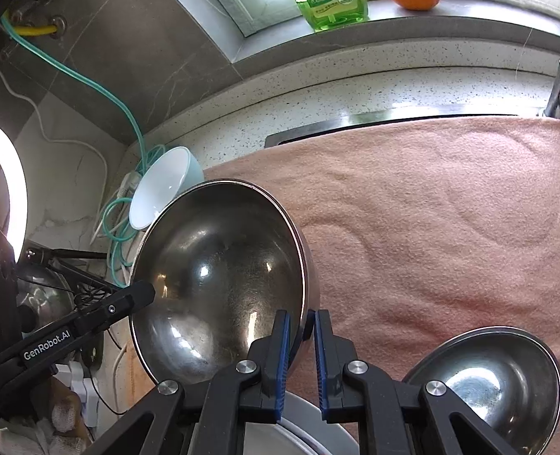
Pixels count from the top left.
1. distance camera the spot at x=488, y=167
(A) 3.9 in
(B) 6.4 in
B
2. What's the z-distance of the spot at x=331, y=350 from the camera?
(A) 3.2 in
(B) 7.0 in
A
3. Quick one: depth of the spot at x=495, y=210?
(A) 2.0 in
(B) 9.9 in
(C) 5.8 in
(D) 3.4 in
C
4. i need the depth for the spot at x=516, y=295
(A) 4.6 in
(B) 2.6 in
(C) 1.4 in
A
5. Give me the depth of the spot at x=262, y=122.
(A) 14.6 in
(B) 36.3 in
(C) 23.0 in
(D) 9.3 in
A
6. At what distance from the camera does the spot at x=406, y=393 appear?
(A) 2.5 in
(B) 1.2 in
A
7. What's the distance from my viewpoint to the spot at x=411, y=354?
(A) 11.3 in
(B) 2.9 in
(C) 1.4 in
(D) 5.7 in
D
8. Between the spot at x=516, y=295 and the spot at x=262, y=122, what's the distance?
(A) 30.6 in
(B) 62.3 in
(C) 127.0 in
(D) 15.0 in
D
